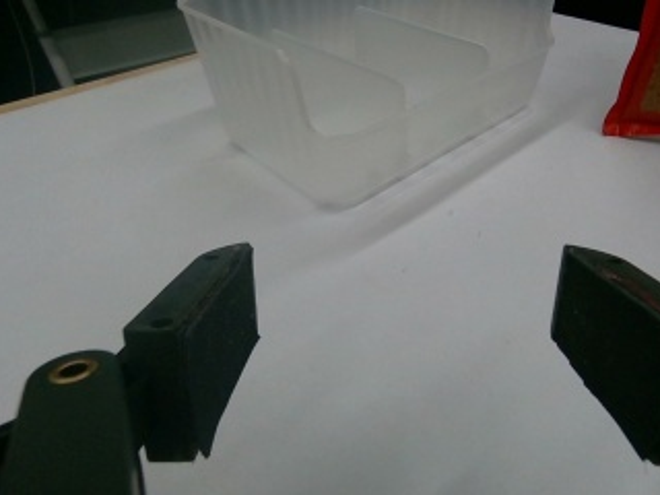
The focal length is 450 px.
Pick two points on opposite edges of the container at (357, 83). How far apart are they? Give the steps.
True size ≈ 22.3 cm
Edges: (217, 103), (524, 103)
Size in pixels = 524 − 217 = 307 px
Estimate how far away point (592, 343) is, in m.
0.088
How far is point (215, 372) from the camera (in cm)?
7.8
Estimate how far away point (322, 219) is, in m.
0.260
